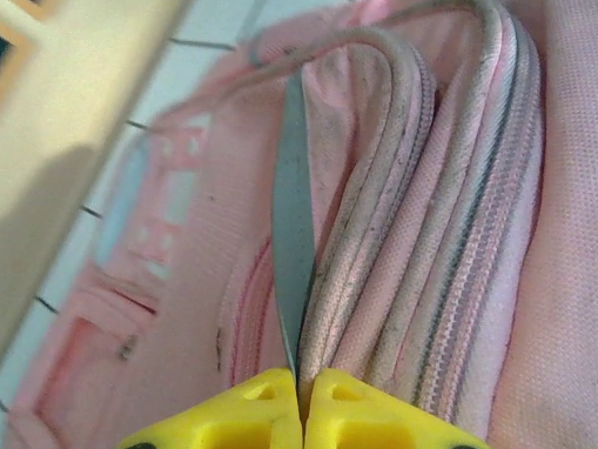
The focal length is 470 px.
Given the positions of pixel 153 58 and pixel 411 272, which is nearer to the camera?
pixel 411 272

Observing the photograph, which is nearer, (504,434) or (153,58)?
(504,434)

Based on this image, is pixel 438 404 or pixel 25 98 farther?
pixel 25 98

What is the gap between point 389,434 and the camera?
0.233ft

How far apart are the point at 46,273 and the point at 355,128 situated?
0.428 metres

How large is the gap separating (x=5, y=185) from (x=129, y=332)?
24.5 centimetres

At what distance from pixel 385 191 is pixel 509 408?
0.059m

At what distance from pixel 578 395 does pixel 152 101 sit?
458 millimetres

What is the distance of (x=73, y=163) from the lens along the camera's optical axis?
1.584 feet

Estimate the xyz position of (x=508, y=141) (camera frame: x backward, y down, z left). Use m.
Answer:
(-0.124, -0.022, -0.055)

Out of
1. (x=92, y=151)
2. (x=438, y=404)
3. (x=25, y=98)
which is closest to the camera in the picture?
(x=438, y=404)

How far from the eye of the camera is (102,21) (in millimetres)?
467

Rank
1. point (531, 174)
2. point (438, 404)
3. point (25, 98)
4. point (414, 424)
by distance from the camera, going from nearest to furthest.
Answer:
point (414, 424) < point (438, 404) < point (531, 174) < point (25, 98)

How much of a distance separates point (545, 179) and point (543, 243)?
0.065 feet

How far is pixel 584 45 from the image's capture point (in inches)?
5.44

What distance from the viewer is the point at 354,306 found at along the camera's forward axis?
0.110 metres

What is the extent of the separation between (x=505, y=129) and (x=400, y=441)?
0.089m

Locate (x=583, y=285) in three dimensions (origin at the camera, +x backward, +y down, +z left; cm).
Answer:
(-11.2, 1.5, -6.9)

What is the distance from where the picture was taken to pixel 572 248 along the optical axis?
117 millimetres

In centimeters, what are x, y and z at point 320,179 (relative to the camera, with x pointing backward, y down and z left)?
(-14.5, -1.4, -0.7)

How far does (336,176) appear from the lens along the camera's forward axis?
143 millimetres

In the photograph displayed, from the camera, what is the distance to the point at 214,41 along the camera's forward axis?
45.8 cm

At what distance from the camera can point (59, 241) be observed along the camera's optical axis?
1.555 feet
